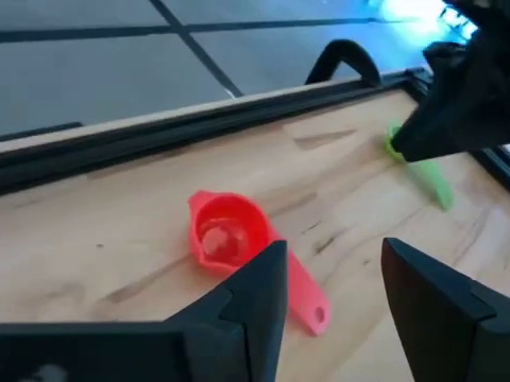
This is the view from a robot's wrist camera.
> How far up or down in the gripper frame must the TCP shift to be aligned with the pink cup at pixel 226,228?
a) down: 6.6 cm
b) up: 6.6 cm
a)
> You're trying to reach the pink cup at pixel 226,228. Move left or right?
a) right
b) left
b)
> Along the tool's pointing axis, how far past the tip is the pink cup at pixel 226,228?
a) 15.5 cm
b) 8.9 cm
a)
